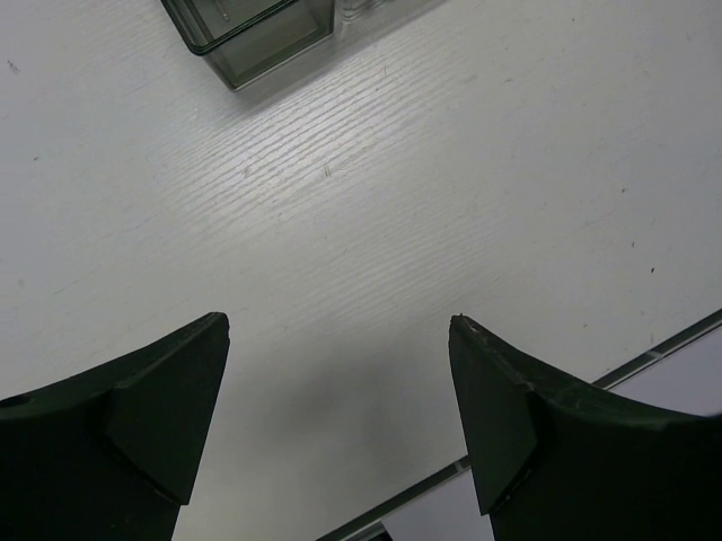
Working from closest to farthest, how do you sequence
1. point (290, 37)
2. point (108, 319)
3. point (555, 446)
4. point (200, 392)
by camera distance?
point (555, 446) < point (200, 392) < point (290, 37) < point (108, 319)

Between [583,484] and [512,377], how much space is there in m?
0.030

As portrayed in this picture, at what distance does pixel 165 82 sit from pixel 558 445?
0.277m

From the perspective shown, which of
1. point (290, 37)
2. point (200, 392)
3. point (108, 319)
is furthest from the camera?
point (108, 319)

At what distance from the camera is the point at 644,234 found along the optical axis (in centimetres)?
28.1

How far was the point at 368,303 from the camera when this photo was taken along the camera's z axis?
27.7 cm

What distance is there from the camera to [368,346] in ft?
0.914

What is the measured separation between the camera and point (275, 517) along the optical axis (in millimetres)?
286

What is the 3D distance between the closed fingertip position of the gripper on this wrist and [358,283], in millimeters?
127

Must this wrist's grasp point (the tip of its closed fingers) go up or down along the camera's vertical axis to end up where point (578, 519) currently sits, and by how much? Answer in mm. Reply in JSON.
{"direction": "down", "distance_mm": 21}

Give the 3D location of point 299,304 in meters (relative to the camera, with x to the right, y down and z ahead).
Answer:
(-0.033, 0.019, 0.275)

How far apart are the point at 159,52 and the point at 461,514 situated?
1.126 ft

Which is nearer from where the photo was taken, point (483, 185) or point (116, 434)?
point (116, 434)

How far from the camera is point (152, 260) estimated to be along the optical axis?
0.268 m

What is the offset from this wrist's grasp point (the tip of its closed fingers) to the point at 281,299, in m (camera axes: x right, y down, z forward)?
(-0.038, -0.002, 0.125)

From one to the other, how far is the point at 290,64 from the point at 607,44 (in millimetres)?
195

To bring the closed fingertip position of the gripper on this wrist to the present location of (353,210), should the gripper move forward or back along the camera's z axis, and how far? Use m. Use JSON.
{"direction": "forward", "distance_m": 0.122}

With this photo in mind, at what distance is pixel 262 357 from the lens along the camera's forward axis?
0.907 ft

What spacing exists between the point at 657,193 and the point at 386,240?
176 millimetres

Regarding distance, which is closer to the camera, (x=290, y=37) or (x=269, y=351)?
(x=290, y=37)

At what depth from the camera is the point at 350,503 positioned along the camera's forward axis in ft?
0.942

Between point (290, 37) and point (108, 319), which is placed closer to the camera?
point (290, 37)

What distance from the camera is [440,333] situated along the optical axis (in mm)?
280

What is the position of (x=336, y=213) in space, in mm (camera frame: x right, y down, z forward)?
(-10, -37, 271)

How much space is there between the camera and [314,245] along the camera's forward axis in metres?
0.272

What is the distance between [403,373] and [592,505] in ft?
0.722

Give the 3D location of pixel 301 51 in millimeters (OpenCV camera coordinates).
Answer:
(-30, -133, 262)
